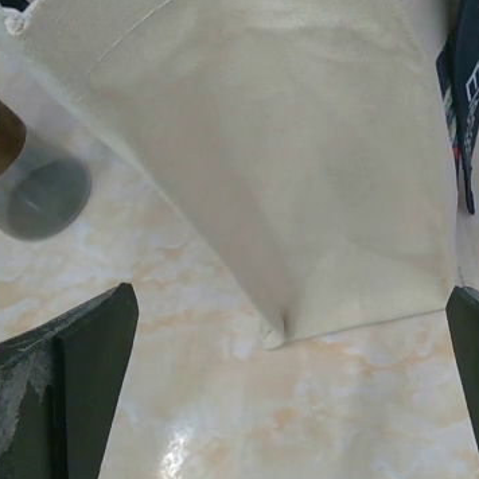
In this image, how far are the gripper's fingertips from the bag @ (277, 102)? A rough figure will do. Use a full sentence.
Right now, the bag @ (277, 102) is 11cm from the gripper tips.
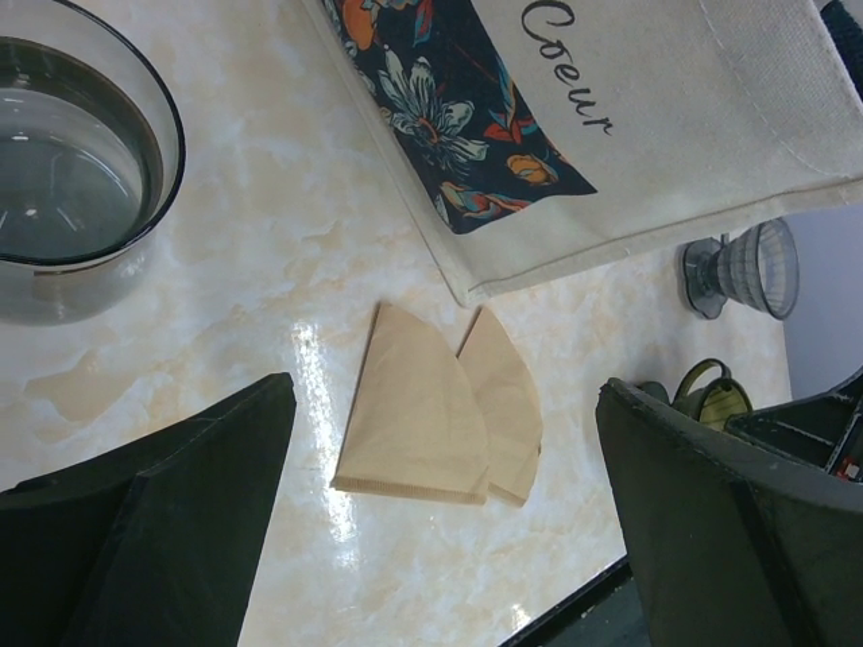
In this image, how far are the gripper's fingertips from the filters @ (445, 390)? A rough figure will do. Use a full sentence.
Right now, the filters @ (445, 390) is 21cm from the gripper tips.
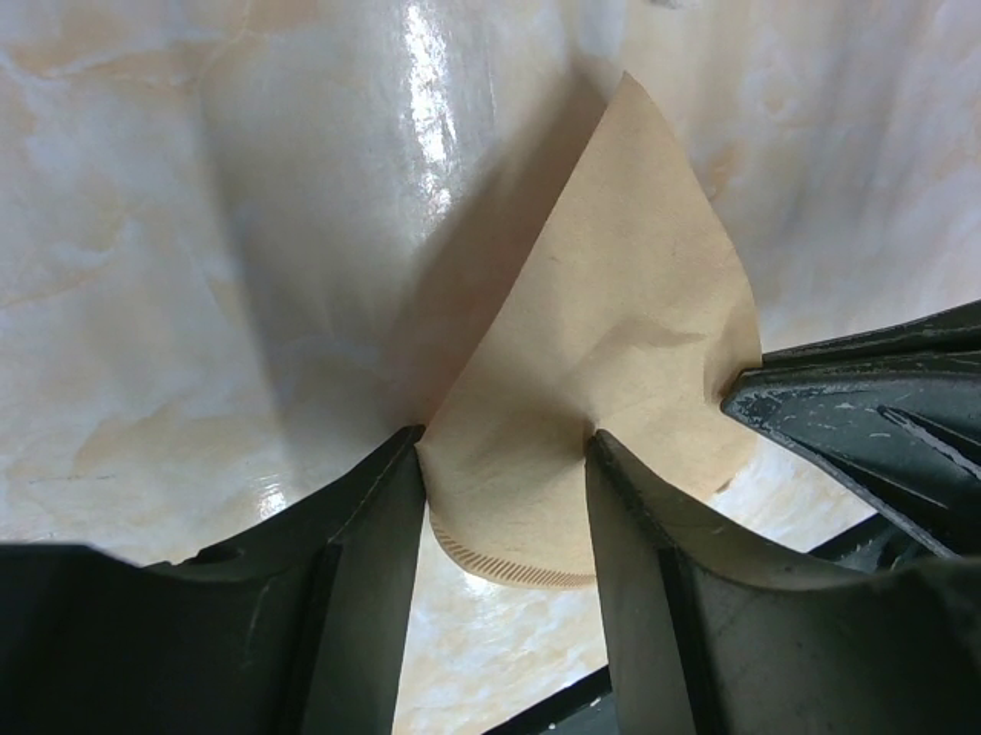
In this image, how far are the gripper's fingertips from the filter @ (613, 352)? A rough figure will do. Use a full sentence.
Right now, the filter @ (613, 352) is 4cm from the gripper tips.
